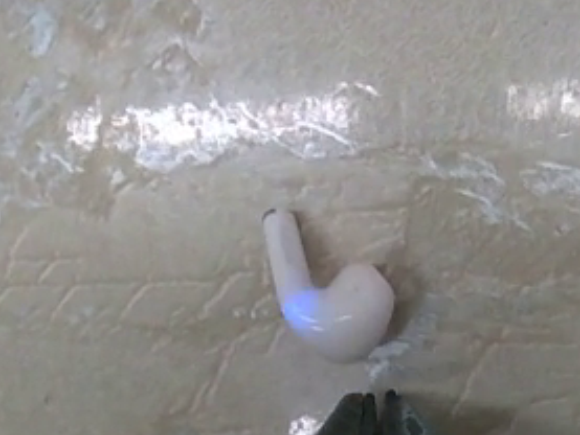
Input: Can you tell how far pixel (x=153, y=118) is from the camera? Measure in cm.
Output: 16.7
Input: More than 30cm between the camera and pixel (x=63, y=229)?
Output: No
Input: Pixel (x=310, y=28) — depth? Measure in cm.
Output: 15.5
Input: Depth reading at pixel (x=465, y=300)? Measure in cm.
Output: 14.3
Input: Would pixel (x=275, y=335) be more than 10cm from the camera in this shot?
Output: Yes
Input: Find the depth of pixel (x=539, y=335). Measure in cm.
Output: 13.9
Input: distance camera pixel (x=539, y=122)
Measure in cm.
Output: 13.9
